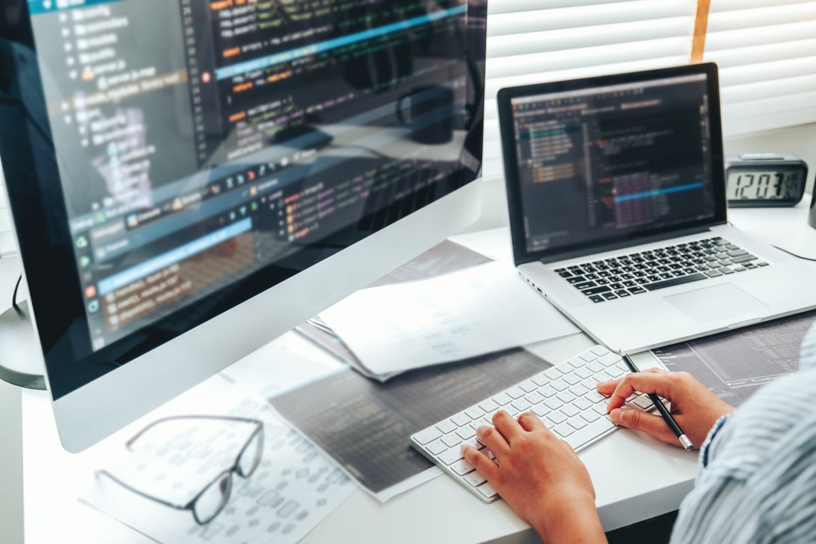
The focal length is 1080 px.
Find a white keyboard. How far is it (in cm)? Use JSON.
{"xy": [539, 398], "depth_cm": 110.6}
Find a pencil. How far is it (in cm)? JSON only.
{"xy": [661, 408], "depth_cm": 106.9}
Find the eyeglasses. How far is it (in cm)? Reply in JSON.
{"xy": [215, 486], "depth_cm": 100.0}
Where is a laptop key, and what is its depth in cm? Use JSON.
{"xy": [674, 281], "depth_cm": 131.9}
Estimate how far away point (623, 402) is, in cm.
109.3
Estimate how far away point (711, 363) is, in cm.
116.3
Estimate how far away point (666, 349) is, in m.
1.20
